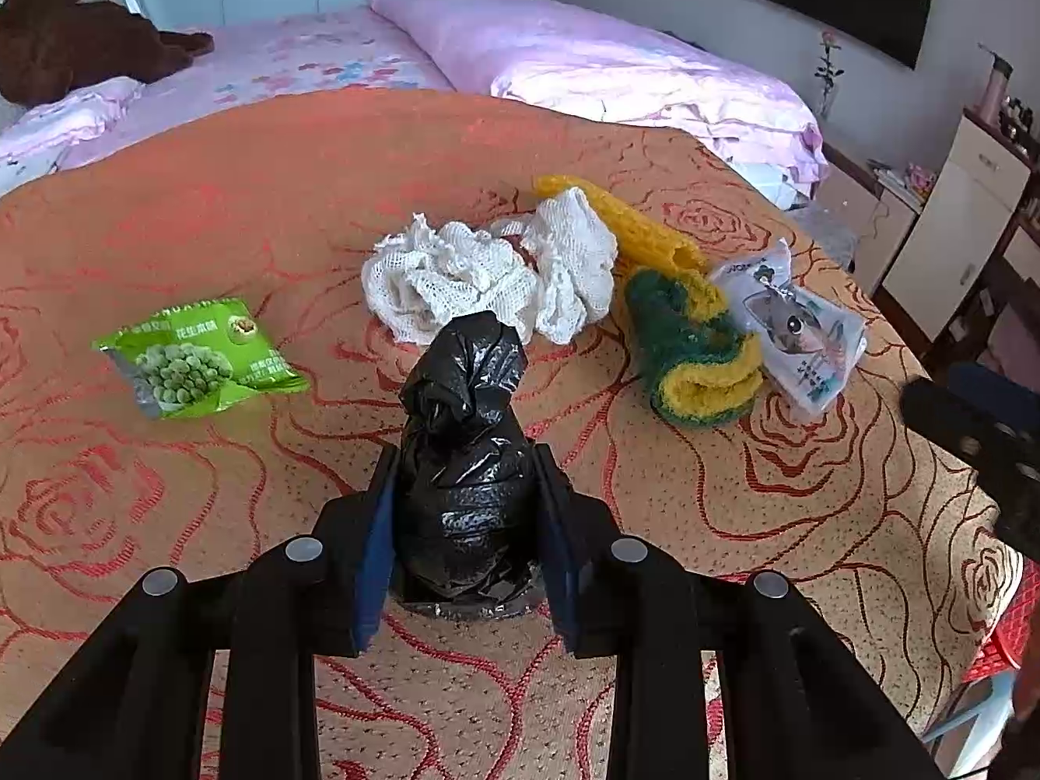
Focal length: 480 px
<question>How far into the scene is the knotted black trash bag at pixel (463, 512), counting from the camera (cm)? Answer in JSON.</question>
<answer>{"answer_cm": 9.4}</answer>
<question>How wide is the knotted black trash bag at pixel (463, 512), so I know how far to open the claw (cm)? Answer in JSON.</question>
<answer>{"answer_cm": 2.9}</answer>
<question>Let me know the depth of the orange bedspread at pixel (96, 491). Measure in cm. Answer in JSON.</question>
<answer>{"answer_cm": 11.3}</answer>
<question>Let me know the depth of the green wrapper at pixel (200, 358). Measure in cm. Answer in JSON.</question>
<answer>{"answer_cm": 13.4}</answer>
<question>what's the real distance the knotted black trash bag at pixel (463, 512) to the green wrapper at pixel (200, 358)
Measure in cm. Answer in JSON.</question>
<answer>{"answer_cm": 9.6}</answer>
